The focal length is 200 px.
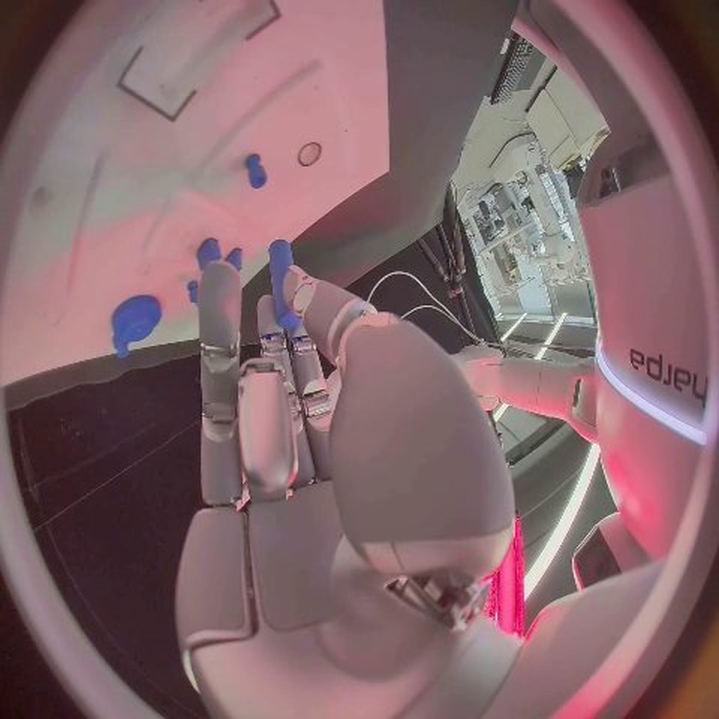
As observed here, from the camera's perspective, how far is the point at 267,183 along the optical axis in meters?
0.145

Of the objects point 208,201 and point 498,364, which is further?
point 498,364

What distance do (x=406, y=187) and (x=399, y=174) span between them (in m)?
0.053

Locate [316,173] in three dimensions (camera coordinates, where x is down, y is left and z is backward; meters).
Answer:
(-0.150, 0.035, -0.169)

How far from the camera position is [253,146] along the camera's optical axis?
0.346 ft

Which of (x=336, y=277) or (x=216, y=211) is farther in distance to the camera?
(x=336, y=277)

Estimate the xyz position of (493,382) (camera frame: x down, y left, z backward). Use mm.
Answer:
(40, -303, -368)

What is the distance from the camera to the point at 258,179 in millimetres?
116

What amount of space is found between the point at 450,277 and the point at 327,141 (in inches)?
24.09

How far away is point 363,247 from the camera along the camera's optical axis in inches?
17.17

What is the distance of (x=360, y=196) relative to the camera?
0.251m

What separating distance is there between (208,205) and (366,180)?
18.9 centimetres

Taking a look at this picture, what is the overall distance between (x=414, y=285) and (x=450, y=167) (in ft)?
1.267

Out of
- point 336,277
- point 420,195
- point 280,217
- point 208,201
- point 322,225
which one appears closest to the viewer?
point 208,201

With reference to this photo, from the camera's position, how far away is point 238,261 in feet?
0.643

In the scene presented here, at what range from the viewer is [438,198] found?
392 mm

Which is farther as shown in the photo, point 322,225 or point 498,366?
point 498,366

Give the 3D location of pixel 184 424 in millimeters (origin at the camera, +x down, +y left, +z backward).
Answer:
(202, 642, -604)

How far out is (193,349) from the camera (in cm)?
35.3

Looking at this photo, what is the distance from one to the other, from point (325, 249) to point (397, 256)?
371 millimetres

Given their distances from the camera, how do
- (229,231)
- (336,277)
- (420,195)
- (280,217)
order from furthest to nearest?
1. (336,277)
2. (420,195)
3. (280,217)
4. (229,231)

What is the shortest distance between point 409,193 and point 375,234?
0.368 feet

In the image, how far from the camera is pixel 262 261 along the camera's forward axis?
25.7cm
